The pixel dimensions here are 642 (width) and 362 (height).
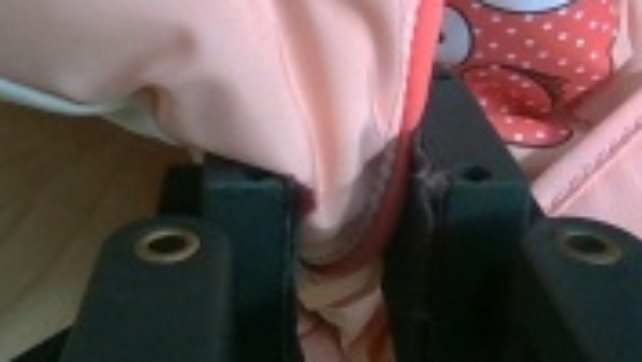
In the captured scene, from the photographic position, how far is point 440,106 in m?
0.10

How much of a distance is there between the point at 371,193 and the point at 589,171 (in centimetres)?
3.3

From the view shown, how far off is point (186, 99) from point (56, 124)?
8.4cm

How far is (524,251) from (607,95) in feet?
0.17

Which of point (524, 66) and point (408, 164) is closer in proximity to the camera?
point (408, 164)

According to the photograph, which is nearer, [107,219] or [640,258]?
[640,258]

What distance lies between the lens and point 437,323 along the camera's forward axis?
8.6cm

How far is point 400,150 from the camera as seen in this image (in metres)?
0.09

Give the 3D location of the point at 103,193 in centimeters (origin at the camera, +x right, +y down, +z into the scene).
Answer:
(-4.4, 0.2, 15.9)

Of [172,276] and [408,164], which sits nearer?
[172,276]

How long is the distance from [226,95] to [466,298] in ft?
0.11

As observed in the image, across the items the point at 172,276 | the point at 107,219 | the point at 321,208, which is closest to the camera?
the point at 172,276

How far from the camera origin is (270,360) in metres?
0.09

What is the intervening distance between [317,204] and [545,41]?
0.143 feet

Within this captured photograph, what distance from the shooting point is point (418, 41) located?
9.0cm

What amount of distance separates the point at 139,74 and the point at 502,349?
0.05 m

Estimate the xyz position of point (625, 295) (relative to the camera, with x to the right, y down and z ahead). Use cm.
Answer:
(2.5, 0.9, 6.9)

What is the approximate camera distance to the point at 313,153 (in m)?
0.09

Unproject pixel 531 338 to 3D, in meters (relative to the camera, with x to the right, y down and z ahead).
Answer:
(0.019, 0.014, 0.074)

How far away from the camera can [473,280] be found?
84 mm

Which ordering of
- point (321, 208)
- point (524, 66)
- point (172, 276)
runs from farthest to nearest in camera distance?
point (524, 66)
point (321, 208)
point (172, 276)

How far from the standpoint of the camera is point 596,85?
0.12 m

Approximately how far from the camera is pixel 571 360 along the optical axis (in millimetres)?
65
